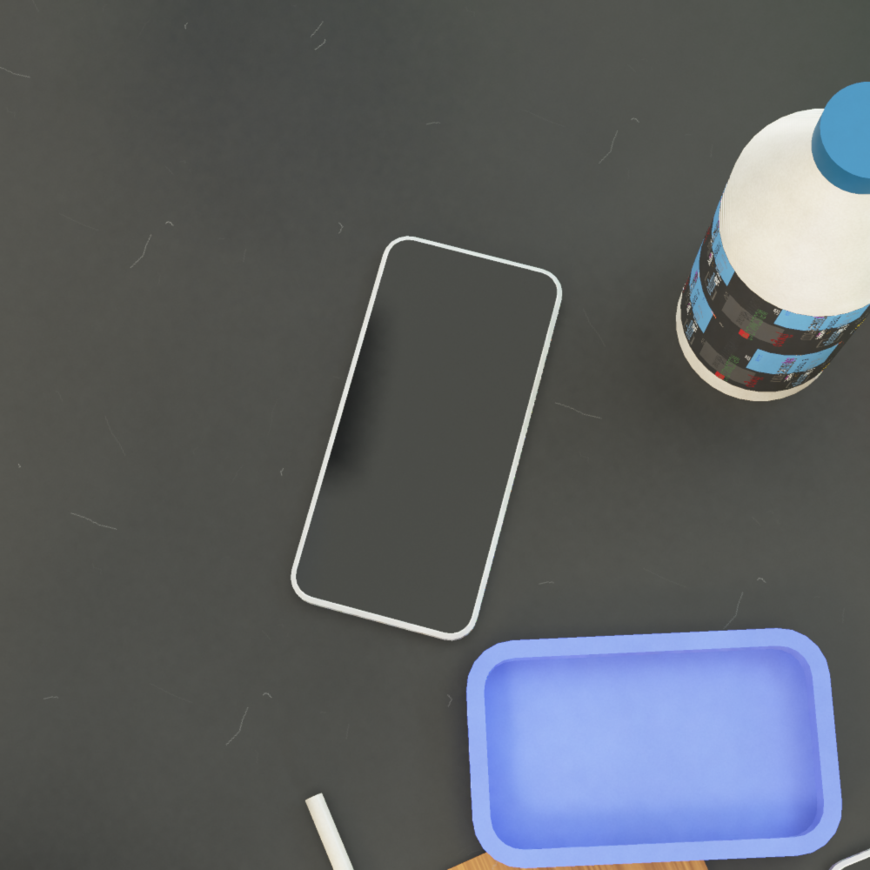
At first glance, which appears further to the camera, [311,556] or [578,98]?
[578,98]

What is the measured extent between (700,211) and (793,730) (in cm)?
21.1

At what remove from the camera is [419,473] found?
67.1 centimetres

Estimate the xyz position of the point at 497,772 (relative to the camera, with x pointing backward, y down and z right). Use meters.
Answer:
(-0.648, 0.127, 0.023)

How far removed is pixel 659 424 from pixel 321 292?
14.6 centimetres

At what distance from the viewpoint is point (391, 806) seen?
0.65 metres

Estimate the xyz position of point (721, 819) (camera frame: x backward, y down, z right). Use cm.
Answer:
(-64.3, 14.4, 10.7)

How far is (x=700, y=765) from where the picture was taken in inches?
25.50

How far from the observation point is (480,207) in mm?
703

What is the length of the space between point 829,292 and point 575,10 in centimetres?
22.9

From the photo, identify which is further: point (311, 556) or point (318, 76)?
point (318, 76)

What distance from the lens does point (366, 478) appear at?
67.1cm

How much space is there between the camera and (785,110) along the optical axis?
0.71 meters

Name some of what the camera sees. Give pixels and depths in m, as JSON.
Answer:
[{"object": "tray", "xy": [652, 748], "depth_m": 0.649}]

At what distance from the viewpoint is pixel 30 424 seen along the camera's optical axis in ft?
2.25

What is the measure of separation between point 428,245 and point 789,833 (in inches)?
10.51

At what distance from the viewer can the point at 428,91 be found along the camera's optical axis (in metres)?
0.71
